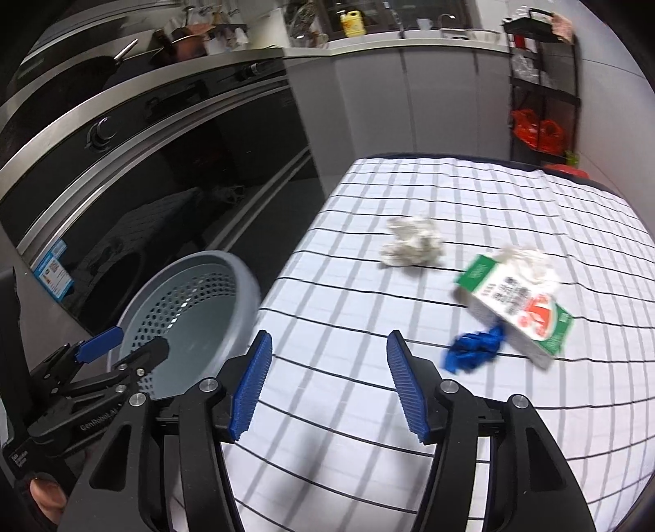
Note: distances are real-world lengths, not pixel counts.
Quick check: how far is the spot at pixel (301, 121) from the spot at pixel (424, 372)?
Around 37.0 inches
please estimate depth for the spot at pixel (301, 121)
Around 31.0 inches
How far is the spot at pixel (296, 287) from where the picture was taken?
Around 11.3 inches
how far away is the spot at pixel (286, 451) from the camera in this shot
Around 6.6 inches
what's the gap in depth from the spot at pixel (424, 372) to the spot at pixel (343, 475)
Around 2.4 inches
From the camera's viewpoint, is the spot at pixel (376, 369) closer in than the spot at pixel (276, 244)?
Yes
